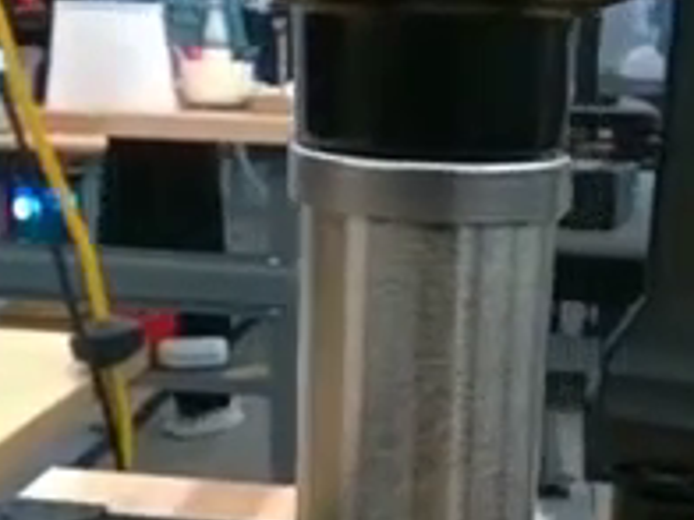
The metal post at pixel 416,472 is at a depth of 8 cm.
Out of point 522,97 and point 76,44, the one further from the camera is point 76,44.
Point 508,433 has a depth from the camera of 8 cm.
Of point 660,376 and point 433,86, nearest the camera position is point 433,86.
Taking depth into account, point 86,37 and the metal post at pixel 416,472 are 231 cm apart.
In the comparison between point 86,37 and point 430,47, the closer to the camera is point 430,47.
